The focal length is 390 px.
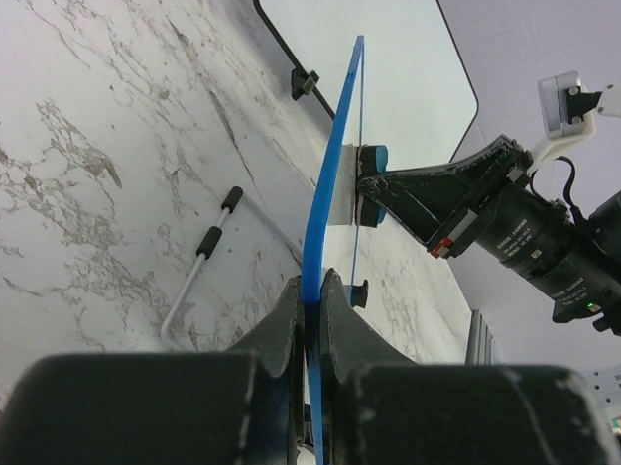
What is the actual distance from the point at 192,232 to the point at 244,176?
9.4 cm

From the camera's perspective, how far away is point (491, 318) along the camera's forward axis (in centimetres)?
88.5

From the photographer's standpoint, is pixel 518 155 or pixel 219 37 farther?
pixel 219 37

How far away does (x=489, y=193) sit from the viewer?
0.956 ft

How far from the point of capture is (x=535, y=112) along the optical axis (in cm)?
72.8

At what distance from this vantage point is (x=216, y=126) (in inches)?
13.79

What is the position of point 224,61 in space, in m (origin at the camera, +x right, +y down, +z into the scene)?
(-0.089, -0.177, 0.405)

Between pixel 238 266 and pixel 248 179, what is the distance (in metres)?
0.09

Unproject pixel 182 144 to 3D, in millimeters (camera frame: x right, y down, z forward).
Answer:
(-100, -69, 305)

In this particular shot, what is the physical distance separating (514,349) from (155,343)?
895 mm

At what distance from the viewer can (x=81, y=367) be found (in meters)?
0.03

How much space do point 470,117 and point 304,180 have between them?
426 millimetres

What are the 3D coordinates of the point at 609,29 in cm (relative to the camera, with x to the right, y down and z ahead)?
(51.0, -34.7, 64.9)

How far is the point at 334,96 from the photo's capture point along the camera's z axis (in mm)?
500

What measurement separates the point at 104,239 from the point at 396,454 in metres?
0.23

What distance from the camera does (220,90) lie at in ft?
1.24

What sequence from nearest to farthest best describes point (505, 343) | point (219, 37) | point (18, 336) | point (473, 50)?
point (18, 336) → point (219, 37) → point (473, 50) → point (505, 343)

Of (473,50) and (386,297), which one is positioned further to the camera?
(473,50)

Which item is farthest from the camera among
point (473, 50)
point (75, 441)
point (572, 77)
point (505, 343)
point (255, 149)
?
point (505, 343)

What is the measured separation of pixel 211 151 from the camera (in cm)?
33.2

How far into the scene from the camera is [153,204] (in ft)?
0.85

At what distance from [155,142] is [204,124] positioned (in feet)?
0.21

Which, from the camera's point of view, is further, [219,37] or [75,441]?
[219,37]
